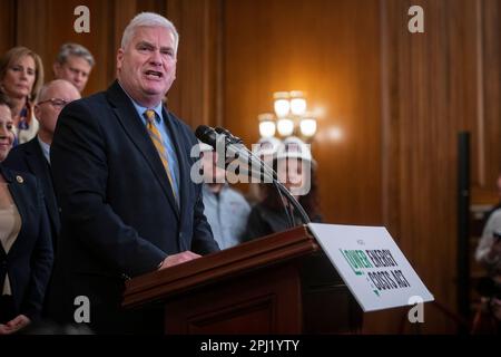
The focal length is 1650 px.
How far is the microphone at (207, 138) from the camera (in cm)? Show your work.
Opposite edges: (195, 129), (216, 140)
Real size across the line of sight: about 6.4 cm
Size in pixels = sqrt((216 - 195)^2 + (140 - 129)^2) = 24 px
Depth = focal length * real size / size in pixels = 1650 * 6.4 / 24 = 440.0 cm
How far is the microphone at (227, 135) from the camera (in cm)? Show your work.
Opposite edges: (215, 126), (241, 144)
Real size across the line of sight: about 8.6 cm
Size in pixels = sqrt((241 - 215)^2 + (144 - 126)^2) = 32 px
Depth = focal length * real size / size in pixels = 1650 * 8.6 / 32 = 443.4 cm
